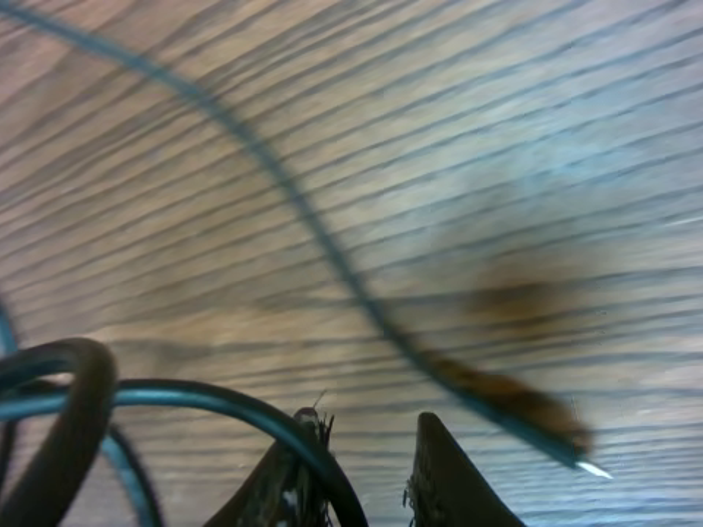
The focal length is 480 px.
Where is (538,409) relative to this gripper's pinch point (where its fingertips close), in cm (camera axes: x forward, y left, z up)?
(3.6, -4.7, -0.7)

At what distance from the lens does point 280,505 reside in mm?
61

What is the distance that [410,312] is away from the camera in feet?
0.466

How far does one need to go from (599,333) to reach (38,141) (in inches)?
8.25

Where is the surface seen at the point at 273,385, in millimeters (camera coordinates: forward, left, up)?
(158, 25, -40)

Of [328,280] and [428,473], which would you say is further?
[328,280]

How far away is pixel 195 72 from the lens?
0.539ft

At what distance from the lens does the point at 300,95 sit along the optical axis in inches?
5.96

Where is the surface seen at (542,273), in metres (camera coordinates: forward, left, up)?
(0.129, -0.053, -0.003)

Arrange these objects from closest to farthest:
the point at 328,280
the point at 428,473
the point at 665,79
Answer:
the point at 428,473, the point at 665,79, the point at 328,280

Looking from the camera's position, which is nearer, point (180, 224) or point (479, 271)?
point (479, 271)

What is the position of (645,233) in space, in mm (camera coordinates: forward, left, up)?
(120, -77, 8)

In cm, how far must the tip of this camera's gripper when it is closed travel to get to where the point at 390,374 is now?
5.0

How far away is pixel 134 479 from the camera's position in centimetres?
17.9

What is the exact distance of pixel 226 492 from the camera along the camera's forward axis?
0.166 metres

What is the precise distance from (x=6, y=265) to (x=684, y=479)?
0.805 feet

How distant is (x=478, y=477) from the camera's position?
66 mm

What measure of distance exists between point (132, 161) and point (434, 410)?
0.135m

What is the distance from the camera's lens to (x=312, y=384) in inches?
6.05

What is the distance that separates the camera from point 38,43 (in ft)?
0.616

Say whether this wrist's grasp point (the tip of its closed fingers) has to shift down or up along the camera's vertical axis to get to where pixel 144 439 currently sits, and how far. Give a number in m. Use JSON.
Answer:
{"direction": "down", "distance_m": 0.030}

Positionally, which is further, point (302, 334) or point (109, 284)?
point (109, 284)

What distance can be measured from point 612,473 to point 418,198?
0.307 ft

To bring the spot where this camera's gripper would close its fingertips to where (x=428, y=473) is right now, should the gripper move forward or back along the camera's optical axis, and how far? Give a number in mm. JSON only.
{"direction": "back", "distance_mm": 21}

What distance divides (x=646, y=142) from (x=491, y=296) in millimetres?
57

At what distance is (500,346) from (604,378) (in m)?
0.029

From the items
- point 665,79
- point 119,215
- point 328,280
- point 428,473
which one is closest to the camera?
point 428,473
